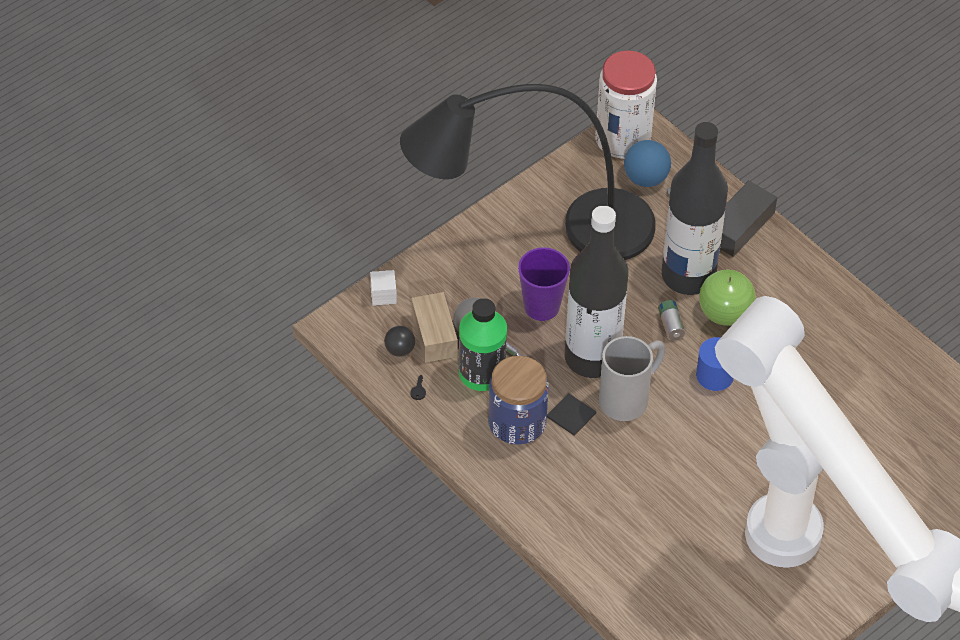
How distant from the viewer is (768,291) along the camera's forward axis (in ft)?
12.34

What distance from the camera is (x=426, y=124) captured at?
3.56 m

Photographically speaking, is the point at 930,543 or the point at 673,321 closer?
the point at 930,543

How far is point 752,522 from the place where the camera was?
349.3cm

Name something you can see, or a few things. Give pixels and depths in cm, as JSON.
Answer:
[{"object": "mug", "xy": [627, 376], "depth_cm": 354.7}, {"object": "jar", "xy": [626, 100], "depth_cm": 379.3}]

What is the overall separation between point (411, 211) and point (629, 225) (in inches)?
50.42

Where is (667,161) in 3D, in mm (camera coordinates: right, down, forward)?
(263, -222, 3832)

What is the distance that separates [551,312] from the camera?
3710 mm

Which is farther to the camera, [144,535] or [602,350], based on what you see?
[144,535]

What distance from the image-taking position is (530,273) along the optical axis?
3714 millimetres

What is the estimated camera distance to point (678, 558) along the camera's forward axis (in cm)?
350.0

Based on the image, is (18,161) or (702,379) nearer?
(702,379)

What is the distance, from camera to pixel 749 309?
3263 millimetres

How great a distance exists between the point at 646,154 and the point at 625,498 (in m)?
0.54

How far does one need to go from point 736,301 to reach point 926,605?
0.62 m

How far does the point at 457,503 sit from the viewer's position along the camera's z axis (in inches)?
183.28

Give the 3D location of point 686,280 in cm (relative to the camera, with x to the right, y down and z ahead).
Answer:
(28.2, -5.4, 373.0)

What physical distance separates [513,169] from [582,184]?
123.8 centimetres
